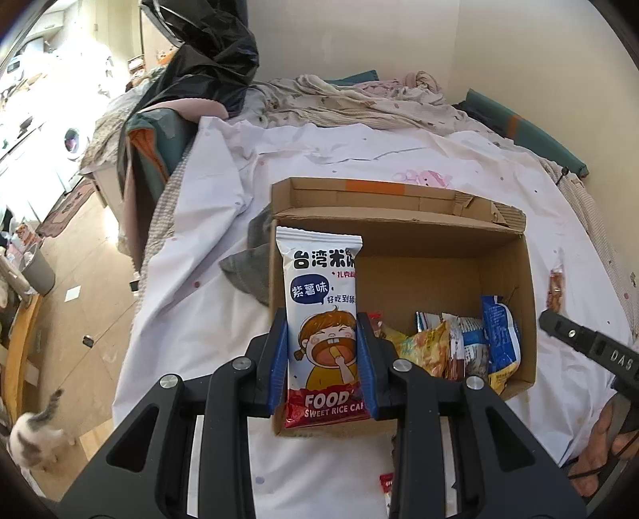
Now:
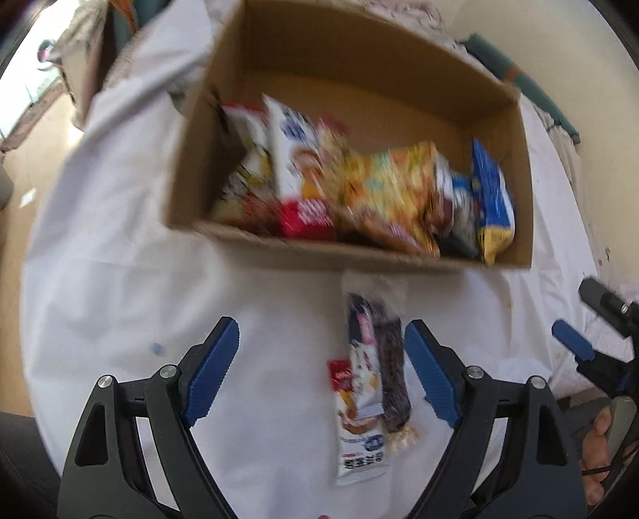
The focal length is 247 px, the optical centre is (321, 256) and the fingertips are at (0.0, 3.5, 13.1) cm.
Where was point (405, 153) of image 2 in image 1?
[425, 337]
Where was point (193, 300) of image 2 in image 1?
[282, 450]
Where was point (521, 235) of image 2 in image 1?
[527, 356]
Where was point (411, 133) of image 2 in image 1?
[433, 286]
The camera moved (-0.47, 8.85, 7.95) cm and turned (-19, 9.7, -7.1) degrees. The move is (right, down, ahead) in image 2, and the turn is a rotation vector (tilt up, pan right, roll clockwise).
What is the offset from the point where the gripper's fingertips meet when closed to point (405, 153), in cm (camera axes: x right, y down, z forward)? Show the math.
In image 1: (425, 337)
Lens distortion: too large to triangulate
Depth by eye ≈ 16.6 cm
Right of the camera ≈ 6.3 cm
Down from the camera ≈ -7.7 cm
Offset = (right, down, depth) − fingertips = (6.3, -7.7, 16.6) − (0.0, 3.5, 13.1) = (6.3, -11.2, 3.5) cm
Between the fingers? no
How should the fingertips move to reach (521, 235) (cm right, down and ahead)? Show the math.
In image 1: (527, 356)
Lens distortion: too large to triangulate
Depth by eye ≈ 17.8 cm
Right of the camera ≈ 19.3 cm
Down from the camera ≈ -2.0 cm
Offset = (right, down, depth) − fingertips = (19.3, -2.0, 17.8) − (0.0, 3.5, 13.1) = (19.3, -5.5, 4.7) cm
Between the fingers? no
